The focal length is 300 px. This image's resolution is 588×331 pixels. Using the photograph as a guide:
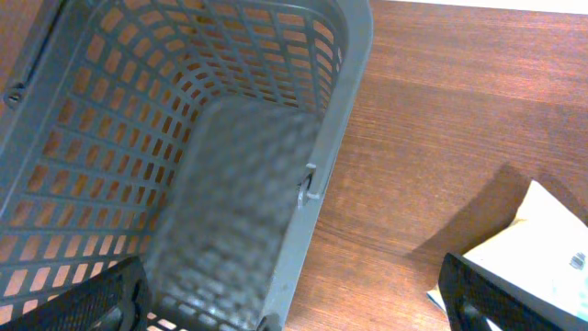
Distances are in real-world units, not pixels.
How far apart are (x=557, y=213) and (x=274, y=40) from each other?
1.343ft

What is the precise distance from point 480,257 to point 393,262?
110 mm

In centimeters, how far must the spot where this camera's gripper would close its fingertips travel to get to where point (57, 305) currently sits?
5.9

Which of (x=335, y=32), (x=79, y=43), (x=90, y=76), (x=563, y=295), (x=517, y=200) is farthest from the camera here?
(x=517, y=200)

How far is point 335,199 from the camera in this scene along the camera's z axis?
46.8 centimetres

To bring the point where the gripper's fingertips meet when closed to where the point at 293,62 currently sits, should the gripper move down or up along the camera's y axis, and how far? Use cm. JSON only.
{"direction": "up", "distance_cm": 16.1}

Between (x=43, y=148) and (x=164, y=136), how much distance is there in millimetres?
169

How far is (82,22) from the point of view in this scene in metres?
0.29

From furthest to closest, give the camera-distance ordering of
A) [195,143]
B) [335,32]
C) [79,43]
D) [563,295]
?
[195,143] > [563,295] > [79,43] > [335,32]

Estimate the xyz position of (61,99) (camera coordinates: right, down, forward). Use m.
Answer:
(-0.230, -0.066, 0.291)

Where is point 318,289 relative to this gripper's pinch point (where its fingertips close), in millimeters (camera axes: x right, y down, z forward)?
(37, 150, 350)

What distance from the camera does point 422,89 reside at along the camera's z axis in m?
0.48

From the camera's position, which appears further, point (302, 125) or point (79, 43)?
point (302, 125)

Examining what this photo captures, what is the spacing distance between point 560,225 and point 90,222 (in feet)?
1.95

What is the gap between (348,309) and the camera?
16.96 inches

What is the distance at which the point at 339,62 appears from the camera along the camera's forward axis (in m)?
0.24

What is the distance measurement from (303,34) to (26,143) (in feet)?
0.94

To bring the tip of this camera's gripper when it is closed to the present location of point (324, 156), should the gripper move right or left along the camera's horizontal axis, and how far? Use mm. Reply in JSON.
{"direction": "right", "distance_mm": 21}

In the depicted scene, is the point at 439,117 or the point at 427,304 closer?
the point at 427,304

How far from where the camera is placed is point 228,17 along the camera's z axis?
12.26 inches

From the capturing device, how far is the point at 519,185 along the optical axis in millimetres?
419

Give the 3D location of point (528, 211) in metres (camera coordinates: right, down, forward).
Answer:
(0.308, 0.059, 0.388)

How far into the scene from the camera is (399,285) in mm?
424

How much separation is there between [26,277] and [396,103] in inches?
20.61

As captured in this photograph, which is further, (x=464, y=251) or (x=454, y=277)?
(x=464, y=251)

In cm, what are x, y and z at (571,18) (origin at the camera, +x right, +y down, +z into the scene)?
(42.2, -22.5, 45.2)

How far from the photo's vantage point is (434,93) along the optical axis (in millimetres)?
471
